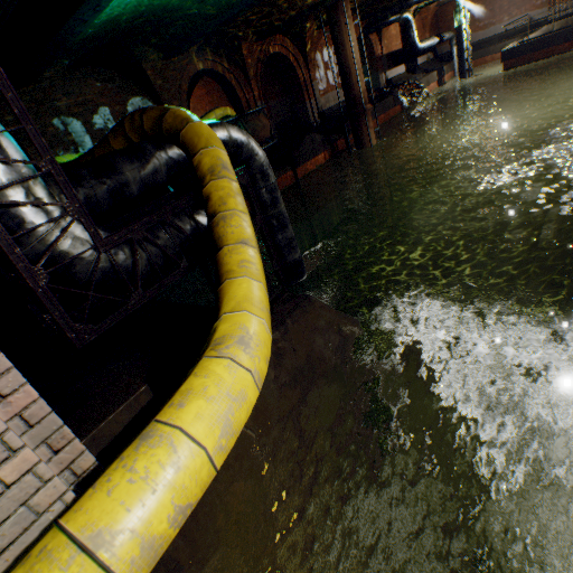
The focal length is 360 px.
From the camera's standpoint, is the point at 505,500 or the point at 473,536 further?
the point at 505,500

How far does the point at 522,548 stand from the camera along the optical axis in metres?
1.75

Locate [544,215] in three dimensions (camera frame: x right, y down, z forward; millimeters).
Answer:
(9816, -2676, 13947)

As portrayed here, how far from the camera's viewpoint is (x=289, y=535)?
1.96 metres

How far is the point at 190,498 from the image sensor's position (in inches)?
57.8

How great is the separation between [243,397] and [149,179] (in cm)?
380

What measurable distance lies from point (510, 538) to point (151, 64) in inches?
556

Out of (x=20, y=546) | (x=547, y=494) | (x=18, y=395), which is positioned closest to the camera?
(x=20, y=546)

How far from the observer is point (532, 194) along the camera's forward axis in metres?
16.3

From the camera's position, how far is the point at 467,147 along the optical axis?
87.3ft

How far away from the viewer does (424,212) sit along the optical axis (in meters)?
19.1

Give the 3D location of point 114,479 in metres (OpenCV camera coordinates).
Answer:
(-0.68, 0.77, 1.38)

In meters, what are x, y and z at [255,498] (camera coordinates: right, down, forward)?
(-0.19, 1.31, 2.16)

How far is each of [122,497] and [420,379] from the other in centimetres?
210

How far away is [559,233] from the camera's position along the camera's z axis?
12.2 m

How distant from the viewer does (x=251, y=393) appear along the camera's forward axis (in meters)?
1.94

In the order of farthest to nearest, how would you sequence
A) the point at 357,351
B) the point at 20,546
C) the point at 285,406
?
the point at 357,351
the point at 285,406
the point at 20,546

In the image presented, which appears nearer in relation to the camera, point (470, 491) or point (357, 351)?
point (470, 491)

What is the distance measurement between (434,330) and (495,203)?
32.6 ft

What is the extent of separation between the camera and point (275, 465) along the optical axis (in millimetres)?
2323

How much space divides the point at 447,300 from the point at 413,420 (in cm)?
1056

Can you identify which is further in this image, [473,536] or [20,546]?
[473,536]

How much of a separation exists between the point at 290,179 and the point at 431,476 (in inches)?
584
